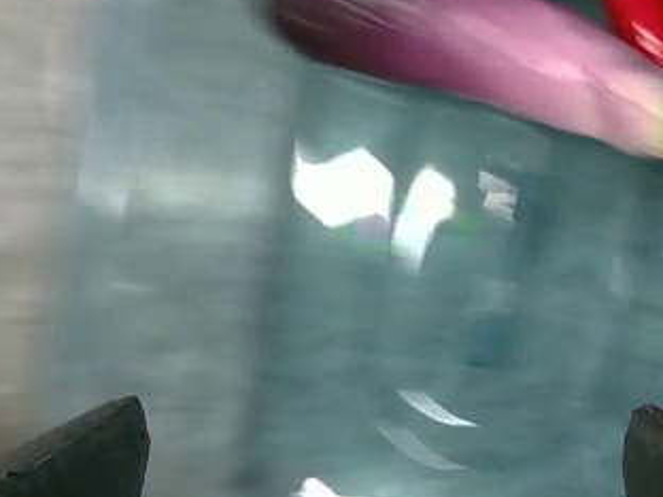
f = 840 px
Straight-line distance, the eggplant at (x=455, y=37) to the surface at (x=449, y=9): 9 mm.
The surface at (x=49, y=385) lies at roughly 365 mm from the camera.
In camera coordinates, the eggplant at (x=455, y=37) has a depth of 258 mm.
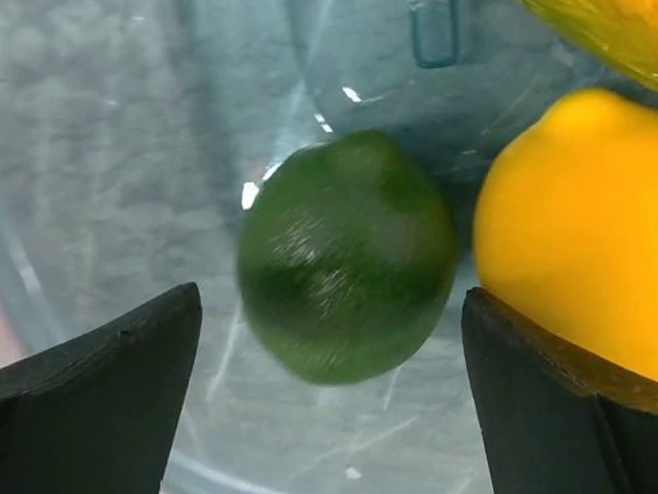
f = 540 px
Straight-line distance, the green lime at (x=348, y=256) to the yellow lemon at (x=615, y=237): 66 mm.
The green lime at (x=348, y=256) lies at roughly 145 mm from the camera.
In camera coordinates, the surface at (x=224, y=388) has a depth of 268 mm.
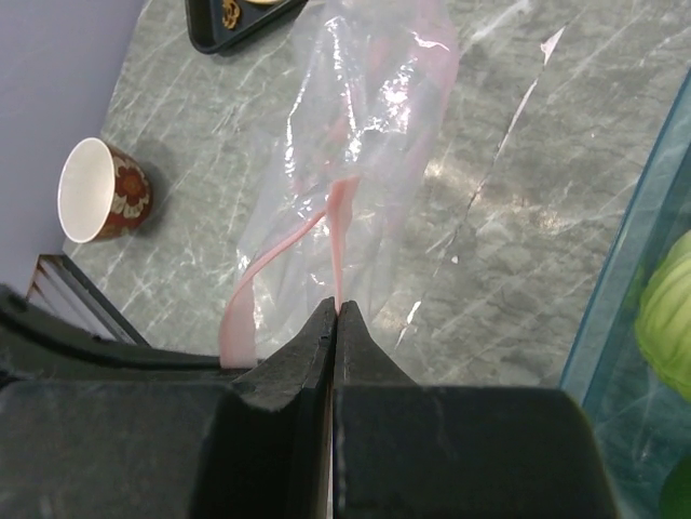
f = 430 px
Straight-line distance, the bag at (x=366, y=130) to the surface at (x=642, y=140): 197 mm.
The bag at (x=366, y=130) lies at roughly 356 mm from the camera.
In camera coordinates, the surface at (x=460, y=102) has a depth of 320 mm.
